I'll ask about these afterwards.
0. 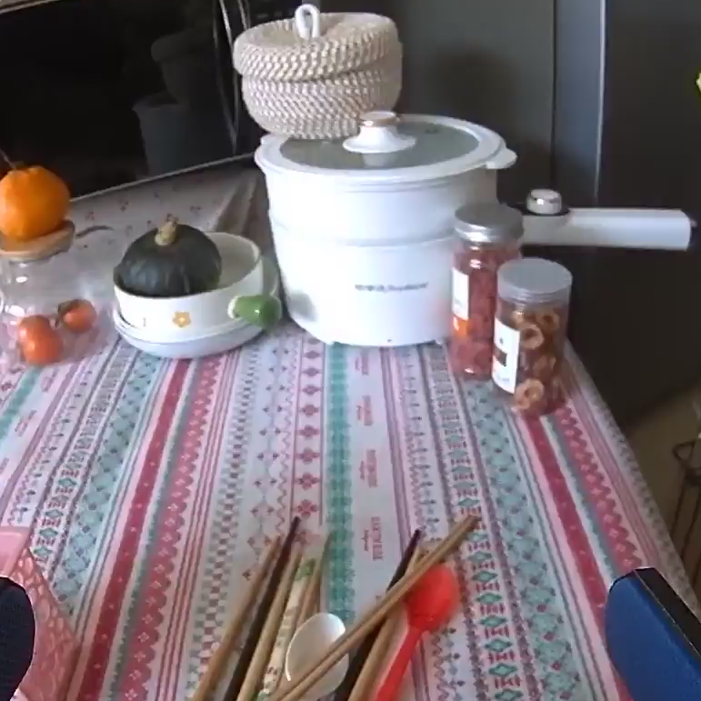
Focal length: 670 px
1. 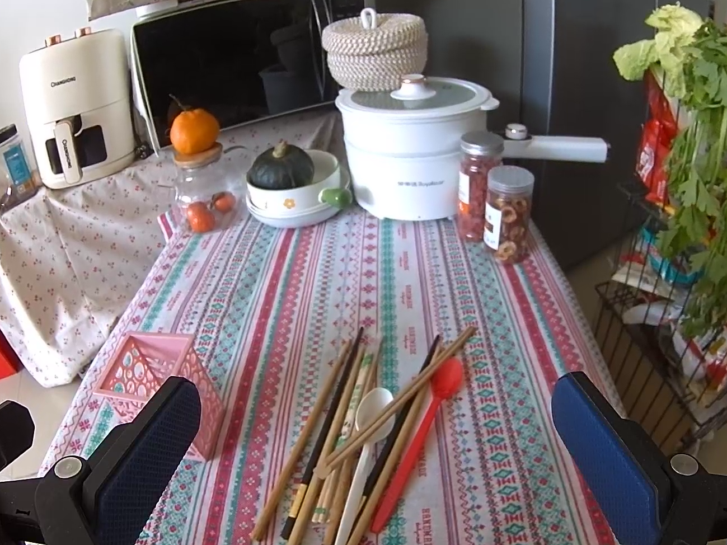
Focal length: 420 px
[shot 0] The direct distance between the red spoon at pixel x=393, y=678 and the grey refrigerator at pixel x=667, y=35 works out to 76.3 centimetres.
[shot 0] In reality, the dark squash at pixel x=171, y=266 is 9.9 centimetres wide.
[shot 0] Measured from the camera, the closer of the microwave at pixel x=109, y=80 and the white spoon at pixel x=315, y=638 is the white spoon.
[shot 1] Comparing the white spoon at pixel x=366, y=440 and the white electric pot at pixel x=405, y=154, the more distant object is the white electric pot.
